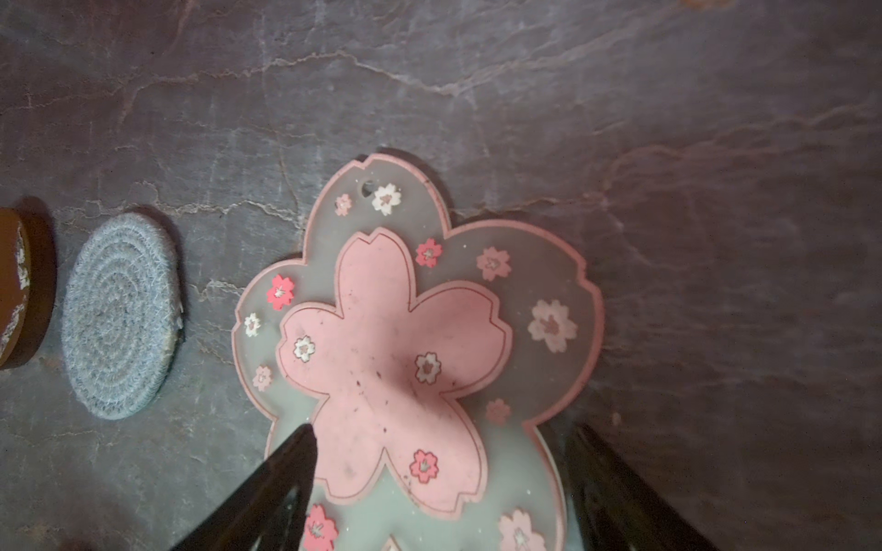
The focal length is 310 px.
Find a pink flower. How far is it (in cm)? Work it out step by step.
Location: (280, 295)
Endpoints: (273, 308), (288, 277)
Size in the image = √((288 - 273)² + (308 - 277)²) = 34 px
Actual size ≈ 1.5 cm
Depth = focal length × actual size / size in the image = 310 × 1.5 / 34 = 13.7 cm
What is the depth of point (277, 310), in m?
0.14
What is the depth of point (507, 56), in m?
0.11
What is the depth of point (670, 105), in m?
0.09
